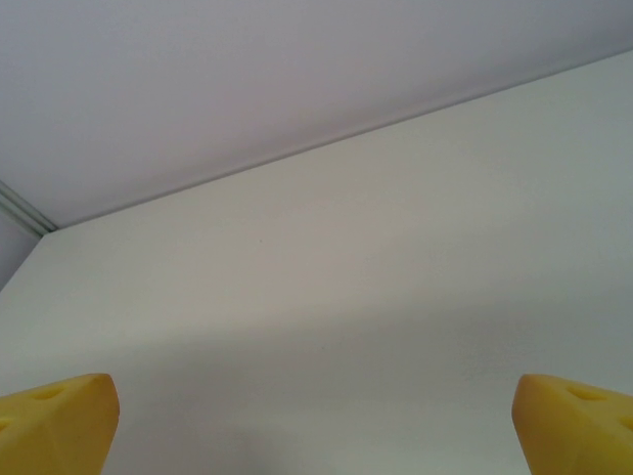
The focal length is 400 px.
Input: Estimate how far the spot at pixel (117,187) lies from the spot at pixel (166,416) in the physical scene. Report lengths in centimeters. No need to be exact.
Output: I'd say 55cm.
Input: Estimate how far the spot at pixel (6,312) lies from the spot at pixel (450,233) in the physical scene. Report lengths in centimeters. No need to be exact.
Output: I'd say 74cm.
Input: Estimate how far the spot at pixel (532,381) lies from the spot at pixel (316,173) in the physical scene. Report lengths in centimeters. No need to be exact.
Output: I'd say 48cm.
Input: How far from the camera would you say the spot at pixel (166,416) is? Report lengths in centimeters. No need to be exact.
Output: 39cm.
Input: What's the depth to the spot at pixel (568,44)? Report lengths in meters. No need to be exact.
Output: The spot at pixel (568,44) sits about 0.50m away.
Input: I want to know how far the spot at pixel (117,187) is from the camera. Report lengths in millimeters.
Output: I'd say 791mm.
